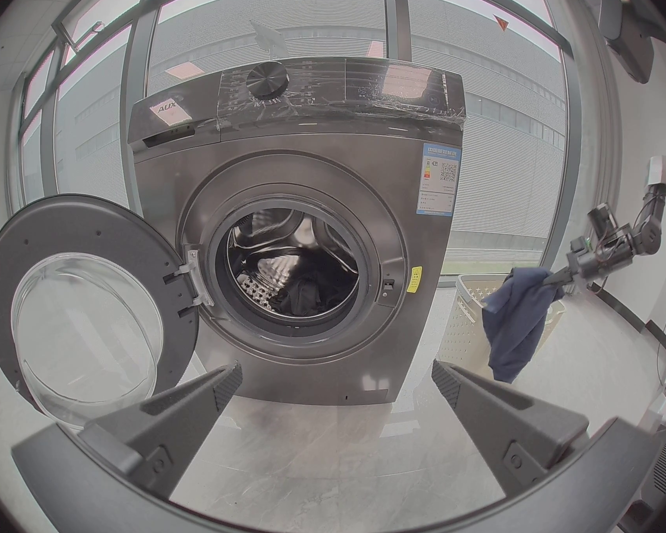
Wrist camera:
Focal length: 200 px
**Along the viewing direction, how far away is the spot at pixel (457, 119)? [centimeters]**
Somewhere near 22.5 cm.

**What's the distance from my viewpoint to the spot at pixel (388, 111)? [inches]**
Roughly 9.1 in from the viewpoint.

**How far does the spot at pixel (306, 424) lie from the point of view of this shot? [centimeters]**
51.4 cm or so.

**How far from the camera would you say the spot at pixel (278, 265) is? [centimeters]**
Close to 66.7 cm.

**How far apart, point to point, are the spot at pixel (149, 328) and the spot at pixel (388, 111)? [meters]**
It's about 0.525 m.

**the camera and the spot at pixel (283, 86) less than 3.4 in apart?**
no

